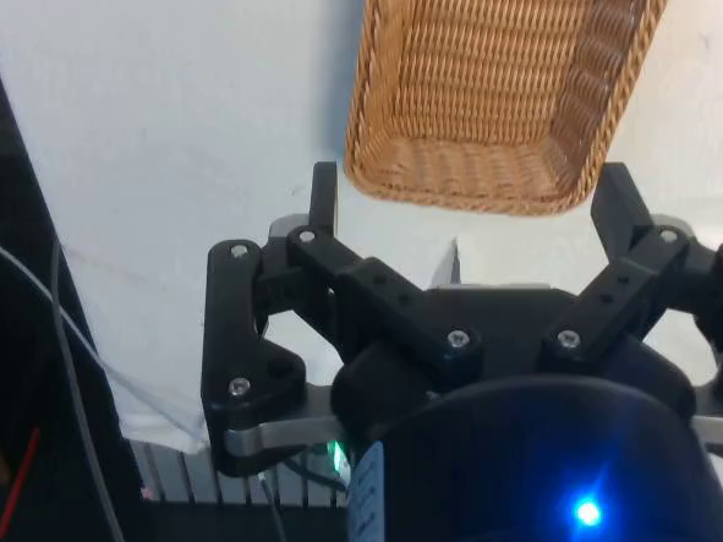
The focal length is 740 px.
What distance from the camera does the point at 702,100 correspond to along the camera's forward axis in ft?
1.91

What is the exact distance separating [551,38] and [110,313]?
0.52 meters

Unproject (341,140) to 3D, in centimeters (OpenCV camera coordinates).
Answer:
(-1.6, -11.0, 62.5)

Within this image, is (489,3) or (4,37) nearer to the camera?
(489,3)

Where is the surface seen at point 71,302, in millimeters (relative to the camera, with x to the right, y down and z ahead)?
(-303, 33, 789)

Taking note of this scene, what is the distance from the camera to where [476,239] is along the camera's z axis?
0.69 meters

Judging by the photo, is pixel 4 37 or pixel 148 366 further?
pixel 148 366

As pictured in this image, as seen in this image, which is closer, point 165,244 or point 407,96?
point 407,96

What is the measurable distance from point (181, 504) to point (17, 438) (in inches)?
20.68

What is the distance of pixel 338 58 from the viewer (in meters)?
0.57

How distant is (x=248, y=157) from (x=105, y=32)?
0.14 meters

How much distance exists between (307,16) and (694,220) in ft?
1.25

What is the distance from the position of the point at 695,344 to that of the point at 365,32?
0.51 m

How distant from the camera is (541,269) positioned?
714 mm

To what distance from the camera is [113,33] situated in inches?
22.38

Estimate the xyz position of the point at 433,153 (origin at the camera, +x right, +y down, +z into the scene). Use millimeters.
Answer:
(59, -95, 604)

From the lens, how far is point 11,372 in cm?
145.3

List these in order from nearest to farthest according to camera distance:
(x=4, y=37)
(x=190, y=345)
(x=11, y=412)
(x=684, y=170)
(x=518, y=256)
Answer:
(x=4, y=37)
(x=684, y=170)
(x=518, y=256)
(x=190, y=345)
(x=11, y=412)

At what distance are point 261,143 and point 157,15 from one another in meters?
0.13

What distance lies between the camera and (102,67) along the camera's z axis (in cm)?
58.9

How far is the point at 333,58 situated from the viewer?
573 mm

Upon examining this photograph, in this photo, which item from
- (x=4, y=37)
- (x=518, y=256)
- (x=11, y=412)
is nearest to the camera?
(x=4, y=37)

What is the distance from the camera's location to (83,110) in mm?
618
